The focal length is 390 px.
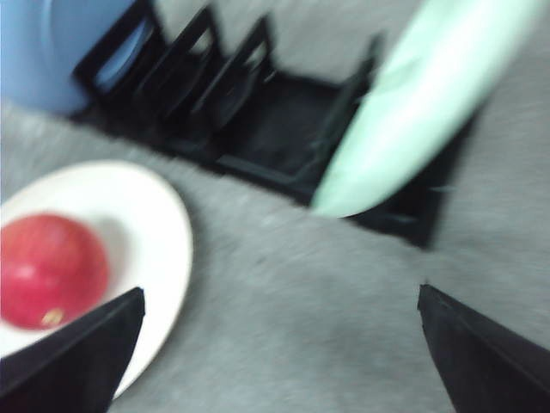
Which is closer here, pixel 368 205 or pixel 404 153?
pixel 404 153

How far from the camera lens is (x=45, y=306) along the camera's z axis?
242 mm

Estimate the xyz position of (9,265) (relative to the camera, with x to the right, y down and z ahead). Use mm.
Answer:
(-165, 36, 236)

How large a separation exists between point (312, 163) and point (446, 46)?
0.17 metres

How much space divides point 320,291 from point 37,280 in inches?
7.04

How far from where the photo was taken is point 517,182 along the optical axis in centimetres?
28.2

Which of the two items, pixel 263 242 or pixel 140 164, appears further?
pixel 140 164

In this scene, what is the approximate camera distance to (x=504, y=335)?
3.62 inches

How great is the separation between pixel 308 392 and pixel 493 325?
0.569 feet

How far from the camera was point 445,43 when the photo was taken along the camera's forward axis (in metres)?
0.13

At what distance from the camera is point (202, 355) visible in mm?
266

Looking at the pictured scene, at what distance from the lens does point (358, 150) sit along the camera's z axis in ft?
0.58

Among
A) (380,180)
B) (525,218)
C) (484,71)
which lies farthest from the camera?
(525,218)

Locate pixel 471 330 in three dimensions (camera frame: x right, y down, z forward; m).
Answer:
(0.045, 0.030, 0.094)

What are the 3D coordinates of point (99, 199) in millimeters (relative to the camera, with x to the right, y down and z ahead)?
(-158, -5, 337)

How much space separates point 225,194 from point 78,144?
0.17m

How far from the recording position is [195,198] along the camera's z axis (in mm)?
331

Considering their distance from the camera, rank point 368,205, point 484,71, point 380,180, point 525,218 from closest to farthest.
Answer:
point 484,71, point 380,180, point 368,205, point 525,218

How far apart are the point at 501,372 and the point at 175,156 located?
1.021ft

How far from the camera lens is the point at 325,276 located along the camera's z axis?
27.5cm

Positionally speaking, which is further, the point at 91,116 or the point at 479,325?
the point at 91,116

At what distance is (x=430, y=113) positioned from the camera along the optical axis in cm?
14.3
